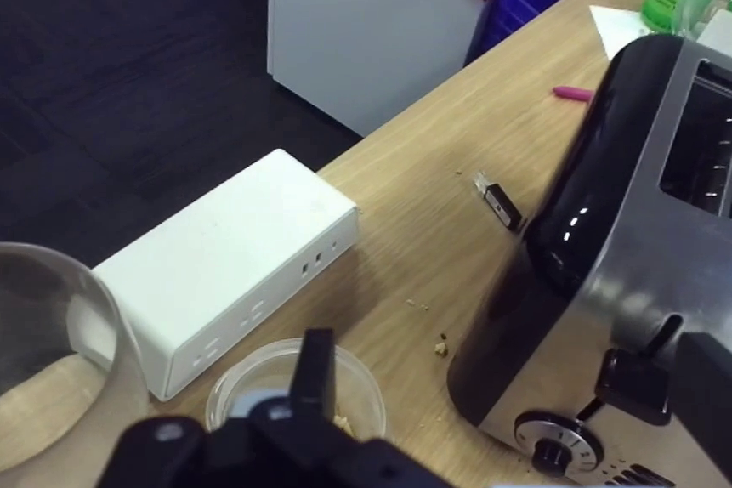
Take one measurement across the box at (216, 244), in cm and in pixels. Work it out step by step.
Actual size ≈ 8.8 cm
Opposite edges: (190, 204), (266, 318)
Size in the image = √((266 − 190)² + (318 − 204)²) = 137 px
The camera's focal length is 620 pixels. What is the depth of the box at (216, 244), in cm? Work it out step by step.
Distance from the camera = focal length × actual size / size in the image = 620 × 8.8 / 137 = 39.8 cm
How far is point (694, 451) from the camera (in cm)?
31.8
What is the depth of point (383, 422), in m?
0.338
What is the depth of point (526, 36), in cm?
70.6
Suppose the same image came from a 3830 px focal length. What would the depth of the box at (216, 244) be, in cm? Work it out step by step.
Distance from the camera = focal length × actual size / size in the image = 3830 × 8.8 / 137 = 246.0 cm
